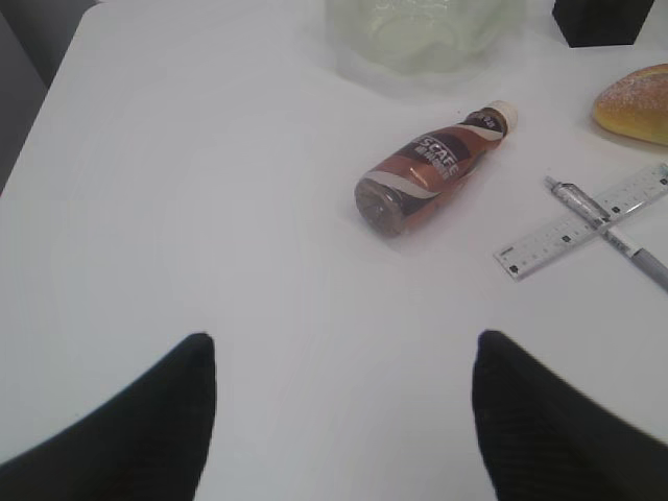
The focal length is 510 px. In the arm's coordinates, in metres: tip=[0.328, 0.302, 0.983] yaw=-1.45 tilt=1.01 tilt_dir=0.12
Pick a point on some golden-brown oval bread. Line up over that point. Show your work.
Golden-brown oval bread: pixel (637, 102)
Spot straight below the gripper: below the image
Error right in the image ~ 0.254 m
Error up in the image ~ 0.312 m
Image right, in the arm's axes = (cos(yaw), sin(yaw)) = (cos(-1.45), sin(-1.45)) = (0.121, -0.993)
Image up, in the arm's axes = (-sin(yaw), cos(yaw)) = (0.993, 0.121)
Move = error right * image right + error up * image up = 0.254 * (0.121, -0.993) + 0.312 * (0.993, 0.121) = (0.341, -0.214) m
New position = tip + move = (0.328, 0.302) + (0.341, -0.214) = (0.669, 0.088) m
Distance to move = sqrt(0.341**2 + (-0.214)**2) = 0.403 m
Lined up already (within 0.02 m)? 0.403 >= 0.02, so no
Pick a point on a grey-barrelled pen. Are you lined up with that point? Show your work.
Grey-barrelled pen: pixel (611, 233)
Spot straight below the gripper: below the image
Error right in the image ~ 0.216 m
Error up in the image ~ 0.201 m
Image right, in the arm's axes = (cos(yaw), sin(yaw)) = (cos(-1.45), sin(-1.45)) = (0.121, -0.993)
Image up, in the arm's axes = (-sin(yaw), cos(yaw)) = (0.993, 0.121)
Move = error right * image right + error up * image up = 0.216 * (0.121, -0.993) + 0.201 * (0.993, 0.121) = (0.226, -0.190) m
New position = tip + move = (0.328, 0.302) + (0.226, -0.190) = (0.554, 0.112) m
Distance to move = sqrt(0.226**2 + (-0.190)**2) = 0.295 m
Lined up (within 0.02 m)? 0.295 >= 0.02, so no
